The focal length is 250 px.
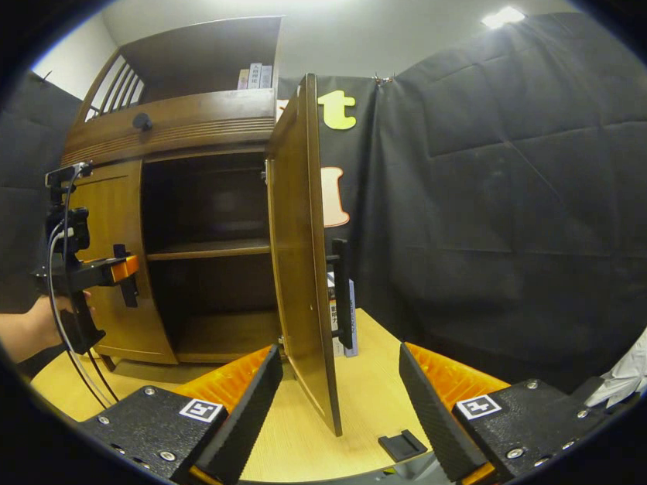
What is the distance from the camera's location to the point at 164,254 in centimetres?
43.4

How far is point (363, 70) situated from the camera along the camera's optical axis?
1225mm

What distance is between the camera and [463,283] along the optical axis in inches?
27.85

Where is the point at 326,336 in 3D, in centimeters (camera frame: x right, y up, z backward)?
(0.2, -10.0, -22.0)

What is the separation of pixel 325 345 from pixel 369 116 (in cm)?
139.1

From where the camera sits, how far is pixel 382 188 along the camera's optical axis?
1.14 m

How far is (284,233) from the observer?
0.35 m

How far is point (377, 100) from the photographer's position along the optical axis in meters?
1.21

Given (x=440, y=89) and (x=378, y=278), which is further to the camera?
(x=378, y=278)

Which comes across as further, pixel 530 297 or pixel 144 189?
pixel 530 297

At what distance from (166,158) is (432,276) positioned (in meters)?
0.89

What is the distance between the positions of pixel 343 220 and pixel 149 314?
102.3cm

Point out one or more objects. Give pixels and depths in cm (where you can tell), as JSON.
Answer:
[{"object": "light wooden tabletop", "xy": [368, 424], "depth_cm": 36.1}, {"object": "small dark clip", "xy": [403, 445]}]

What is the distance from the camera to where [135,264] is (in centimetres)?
38.4

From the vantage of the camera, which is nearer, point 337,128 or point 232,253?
point 232,253

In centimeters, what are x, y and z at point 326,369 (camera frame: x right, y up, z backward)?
(0.2, -14.7, -22.4)

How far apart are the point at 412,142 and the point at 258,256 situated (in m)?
0.81

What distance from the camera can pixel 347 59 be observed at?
119.6 centimetres
